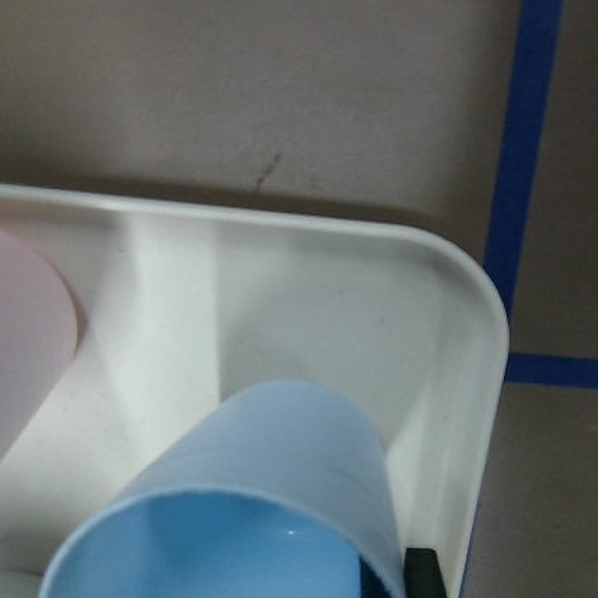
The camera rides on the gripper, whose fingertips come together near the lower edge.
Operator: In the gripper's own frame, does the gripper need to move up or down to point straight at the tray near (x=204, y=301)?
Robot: The gripper should go up.
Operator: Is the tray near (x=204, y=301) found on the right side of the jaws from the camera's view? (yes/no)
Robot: No
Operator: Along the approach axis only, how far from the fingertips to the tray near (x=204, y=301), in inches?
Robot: 1.8 inches ahead.
